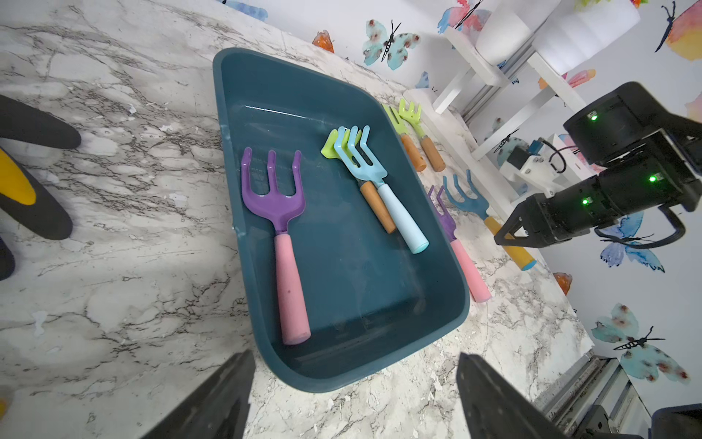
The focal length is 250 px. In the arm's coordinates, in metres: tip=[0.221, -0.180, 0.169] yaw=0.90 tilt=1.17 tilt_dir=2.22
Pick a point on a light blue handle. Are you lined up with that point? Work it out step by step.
Light blue handle: at (408, 227)
Where the gripper would land, going straight down: (287, 384)
Gap right in the image ≈ 0.145 m
Gap up in the image ≈ 0.175 m
Image right, in the arm's axes = (cos(yaw), sin(yaw)) = (cos(0.90), sin(0.90)) = (0.622, 0.783)
Image up, in the arm's axes = (-sin(yaw), cos(yaw)) = (-0.783, 0.622)
Move = gap right × image right + gap up × image up = 0.145 × (0.622, 0.783) + 0.175 × (-0.783, 0.622) = (-0.047, 0.222) m
Goal = tip + move = (0.221, -0.180) + (-0.047, 0.222) = (0.174, 0.042) m
Distance to move = √((-0.047)² + 0.222²) = 0.227 m
Lined up (within 0.02 m)? 0.227 ≥ 0.02, so no
